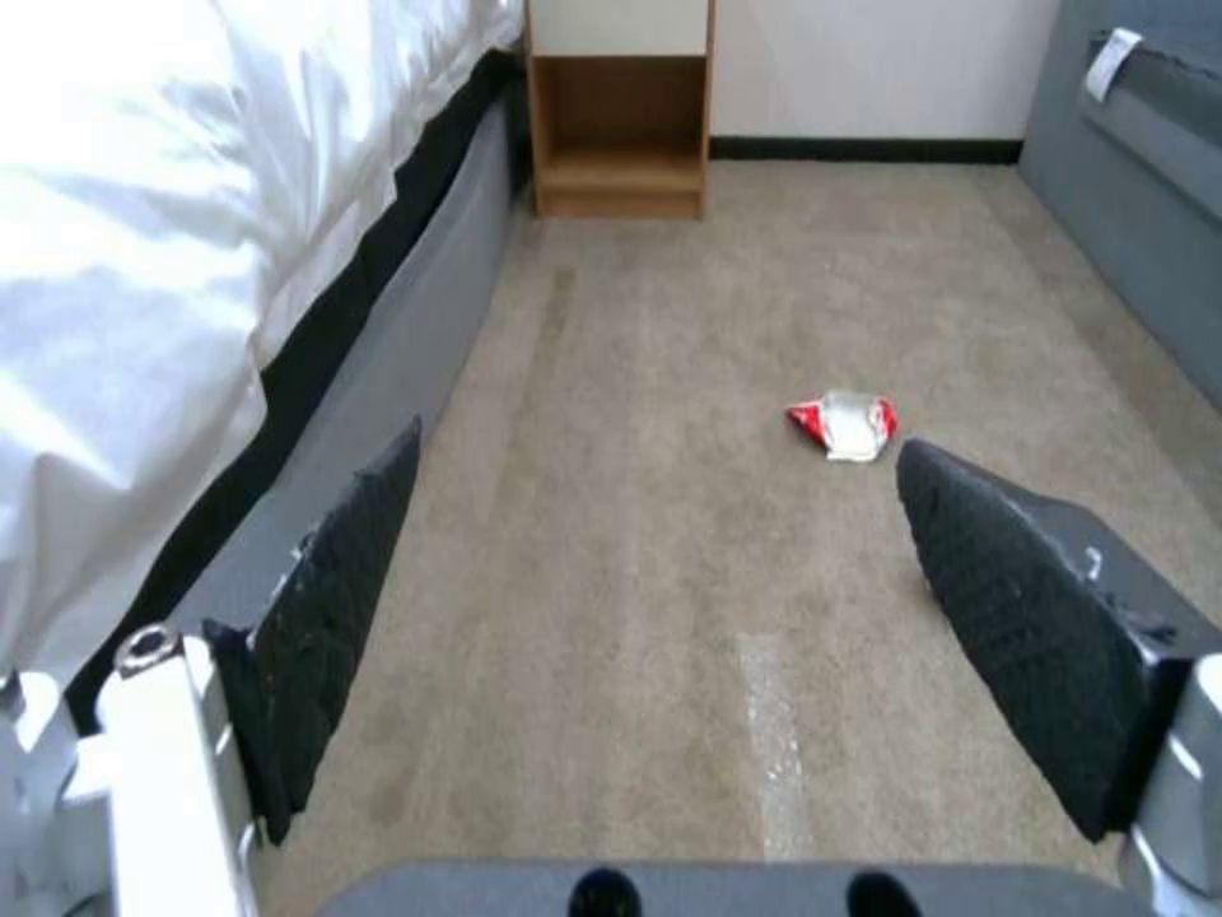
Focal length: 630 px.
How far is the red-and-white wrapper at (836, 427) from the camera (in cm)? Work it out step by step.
True size ≈ 14.8 cm
Edges: (798, 427), (896, 427)
Size in the image = 896 - 798 = 98 px
Distance from the camera = focal length * true size / size in the image = 630 * 14.8 / 98 = 95.1 cm
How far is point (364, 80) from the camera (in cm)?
66.7
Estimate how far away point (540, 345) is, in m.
1.150
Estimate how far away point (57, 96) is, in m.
0.356
